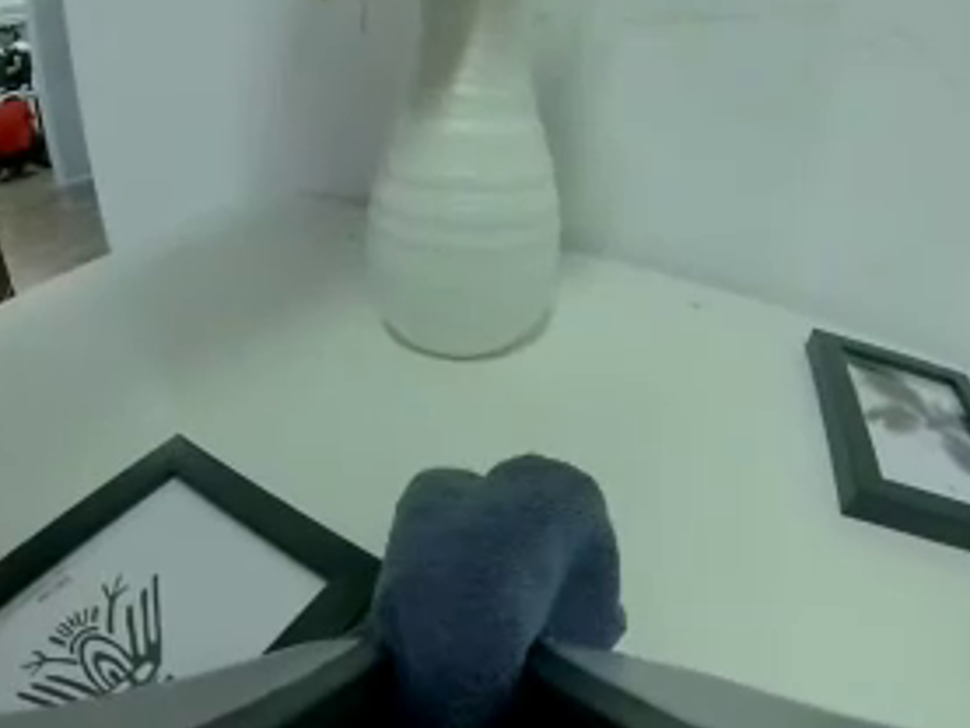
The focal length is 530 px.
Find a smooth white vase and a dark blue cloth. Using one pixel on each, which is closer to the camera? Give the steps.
Smooth white vase: at (463, 229), depth ≈ 22.6 cm
Dark blue cloth: at (499, 540), depth ≈ 10.6 cm
Compare the depths: 10.6 < 22.6
Closer to the camera: dark blue cloth
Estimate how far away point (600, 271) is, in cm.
37.8
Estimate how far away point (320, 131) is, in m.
0.472
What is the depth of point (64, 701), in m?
0.116
